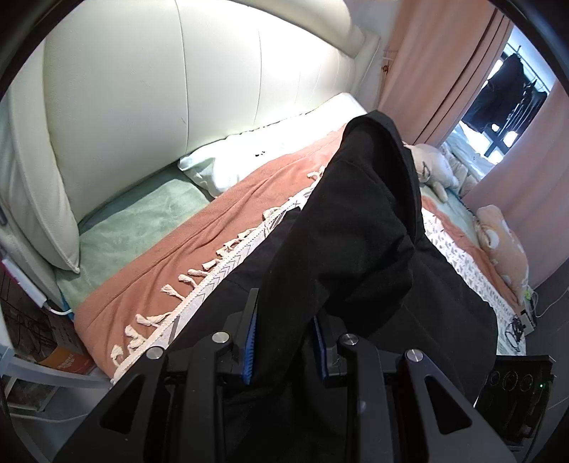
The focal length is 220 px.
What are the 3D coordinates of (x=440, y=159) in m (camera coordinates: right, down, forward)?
(0.887, -0.460, 0.921)

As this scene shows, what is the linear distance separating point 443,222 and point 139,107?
42.69 inches

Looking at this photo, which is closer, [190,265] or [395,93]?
[190,265]

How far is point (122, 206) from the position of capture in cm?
32.5

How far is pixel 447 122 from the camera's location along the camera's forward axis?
93.4 centimetres

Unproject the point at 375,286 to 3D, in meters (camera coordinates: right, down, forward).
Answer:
(0.060, 0.028, 0.129)

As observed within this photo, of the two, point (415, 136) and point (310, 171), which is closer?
point (310, 171)

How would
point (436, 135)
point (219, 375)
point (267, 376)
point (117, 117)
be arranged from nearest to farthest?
point (219, 375) → point (267, 376) → point (117, 117) → point (436, 135)

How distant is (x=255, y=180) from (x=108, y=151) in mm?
264

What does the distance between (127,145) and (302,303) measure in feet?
1.152

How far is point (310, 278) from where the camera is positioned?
0.105 m

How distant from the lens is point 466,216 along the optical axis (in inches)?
39.76

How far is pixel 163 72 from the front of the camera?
0.226m

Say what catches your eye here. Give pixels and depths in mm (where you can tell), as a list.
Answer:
- cream padded headboard (177, 88): 270 mm
- orange blanket (199, 228): 336 mm
- large black garment (359, 228)
- white pillow (249, 156): 409 mm
- green sheet (142, 221): 329 mm

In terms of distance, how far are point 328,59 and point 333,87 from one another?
17.8 cm

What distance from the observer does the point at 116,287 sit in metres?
0.240

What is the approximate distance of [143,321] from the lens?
0.233 metres

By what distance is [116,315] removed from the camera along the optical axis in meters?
0.219
